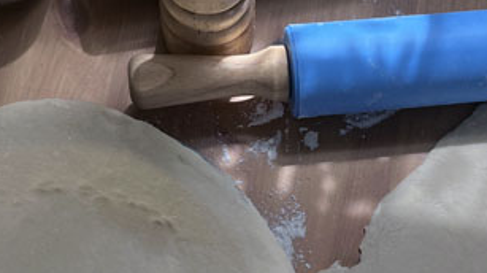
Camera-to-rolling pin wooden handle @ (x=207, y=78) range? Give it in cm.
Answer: 95.8 centimetres
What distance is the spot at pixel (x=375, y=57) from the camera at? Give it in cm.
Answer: 95.3 centimetres
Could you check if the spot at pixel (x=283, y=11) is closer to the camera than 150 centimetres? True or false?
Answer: true
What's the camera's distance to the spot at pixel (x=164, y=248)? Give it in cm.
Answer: 94.6 centimetres
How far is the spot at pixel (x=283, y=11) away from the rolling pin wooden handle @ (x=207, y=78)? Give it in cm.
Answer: 9.6 centimetres
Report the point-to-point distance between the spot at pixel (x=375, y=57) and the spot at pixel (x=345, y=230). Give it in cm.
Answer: 10.9 centimetres
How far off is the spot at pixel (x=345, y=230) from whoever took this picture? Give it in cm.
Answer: 98.0 centimetres
